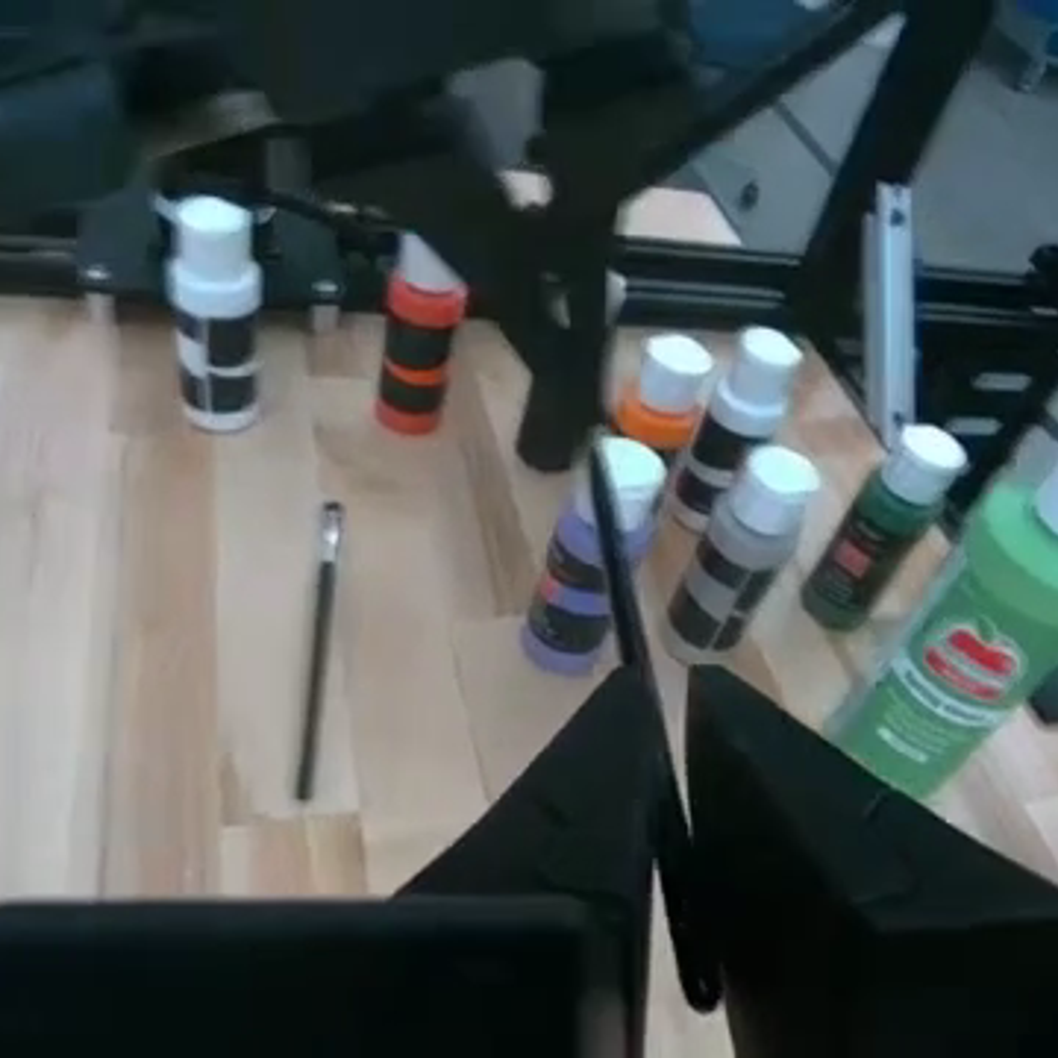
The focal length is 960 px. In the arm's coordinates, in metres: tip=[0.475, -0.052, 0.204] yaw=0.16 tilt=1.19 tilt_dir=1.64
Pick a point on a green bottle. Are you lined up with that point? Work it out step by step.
Green bottle: pixel (1035, 583)
Going straight down, the gripper lands: below the image
Offset right in the image ≈ 0.141 m
Offset up in the image ≈ 0.131 m
Image right, in the arm's axes = (cos(yaw), sin(yaw)) = (cos(0.16), sin(0.16)) = (0.987, 0.159)
Image up, in the arm's axes = (-sin(yaw), cos(yaw)) = (-0.159, 0.987)
Move = offset right * image right + offset up * image up = 0.141 * (0.987, 0.159) + 0.131 * (-0.159, 0.987) = (0.118, 0.152) m
New position = tip + move = (0.475, -0.052) + (0.118, 0.152) = (0.593, 0.100) m
Distance to move = sqrt(0.118^2 + 0.152^2) = 0.192 m
Lined up (within 0.02 m)? 0.192 >= 0.02, so no
